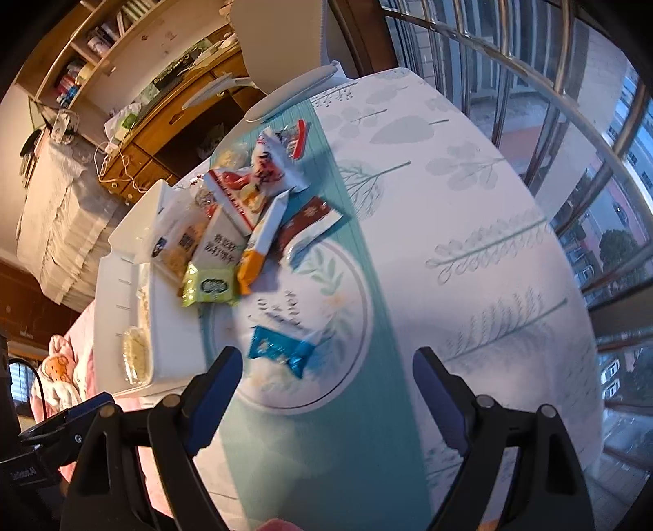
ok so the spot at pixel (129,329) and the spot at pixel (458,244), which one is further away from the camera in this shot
Of the spot at pixel (129,329) and the spot at pixel (458,244), the one farther from the camera is the spot at pixel (129,329).
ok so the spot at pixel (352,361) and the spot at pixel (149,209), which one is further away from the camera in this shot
Checking the spot at pixel (352,361) against the spot at pixel (149,209), the farther from the camera turns out to be the spot at pixel (149,209).
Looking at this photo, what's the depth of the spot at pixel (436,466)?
Looking through the camera, the spot at pixel (436,466) is about 6.6 inches away.
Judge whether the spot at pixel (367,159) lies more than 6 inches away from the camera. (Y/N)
Y
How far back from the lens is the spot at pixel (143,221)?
The spot at pixel (143,221) appears at a camera distance of 14.7 inches.
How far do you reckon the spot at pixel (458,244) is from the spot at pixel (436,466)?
distance from the spot at pixel (458,244) to the spot at pixel (436,466) is roughly 8.4 inches
